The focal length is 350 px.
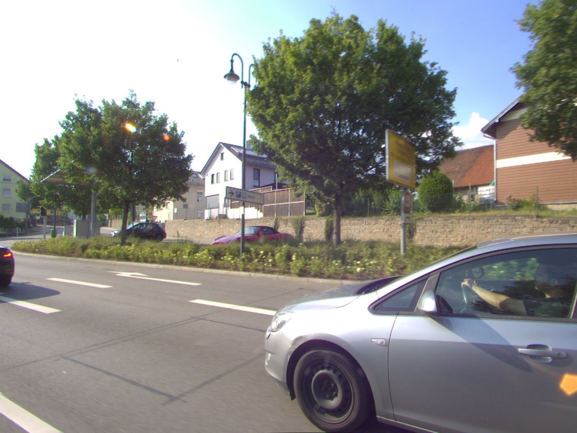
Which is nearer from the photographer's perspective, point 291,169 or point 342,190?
point 342,190

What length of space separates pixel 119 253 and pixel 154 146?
511 cm

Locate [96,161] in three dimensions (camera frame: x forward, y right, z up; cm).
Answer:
(1712, -889, 245)

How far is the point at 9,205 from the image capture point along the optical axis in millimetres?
69718

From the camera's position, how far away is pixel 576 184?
16.9 m

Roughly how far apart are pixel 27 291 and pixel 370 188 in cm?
1047

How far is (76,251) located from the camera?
1817 cm

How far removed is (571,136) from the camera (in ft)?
27.3

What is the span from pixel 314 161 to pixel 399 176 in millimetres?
2558

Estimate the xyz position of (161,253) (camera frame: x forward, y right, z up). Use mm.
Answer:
(14410, -5051, -1418)

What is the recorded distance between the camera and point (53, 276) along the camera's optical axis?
11.0 meters

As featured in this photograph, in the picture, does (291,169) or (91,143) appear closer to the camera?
(291,169)

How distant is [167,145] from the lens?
18694mm

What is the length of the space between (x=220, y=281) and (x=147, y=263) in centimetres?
512

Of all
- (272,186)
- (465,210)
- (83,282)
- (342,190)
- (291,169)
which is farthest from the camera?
(272,186)

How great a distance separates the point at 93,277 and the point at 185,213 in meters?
53.3

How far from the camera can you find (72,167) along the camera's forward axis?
1773cm

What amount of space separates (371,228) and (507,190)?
805 cm

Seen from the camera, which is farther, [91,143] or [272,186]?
[272,186]

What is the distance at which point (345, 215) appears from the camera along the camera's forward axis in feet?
86.9

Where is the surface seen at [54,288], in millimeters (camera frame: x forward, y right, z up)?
(8940, -5660, -1688)

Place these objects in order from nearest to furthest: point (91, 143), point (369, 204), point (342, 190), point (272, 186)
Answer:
point (342, 190) < point (91, 143) < point (369, 204) < point (272, 186)

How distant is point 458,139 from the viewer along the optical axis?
37.3ft
